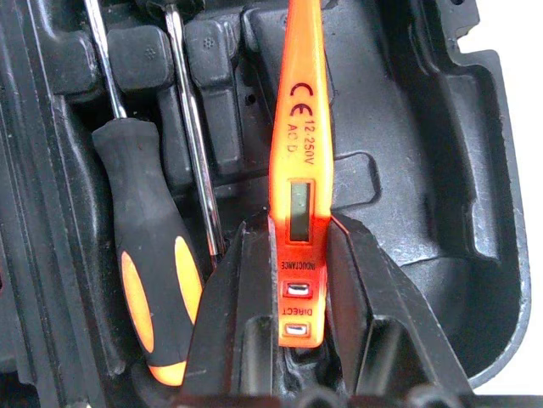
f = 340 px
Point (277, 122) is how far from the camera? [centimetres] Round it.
About 9 centimetres
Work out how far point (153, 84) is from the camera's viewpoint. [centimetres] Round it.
About 10 centimetres
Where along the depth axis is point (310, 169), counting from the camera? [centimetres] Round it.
About 9 centimetres
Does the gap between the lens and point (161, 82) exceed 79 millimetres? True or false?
True
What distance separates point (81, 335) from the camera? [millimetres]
About 90 millimetres
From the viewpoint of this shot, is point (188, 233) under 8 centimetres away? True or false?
False
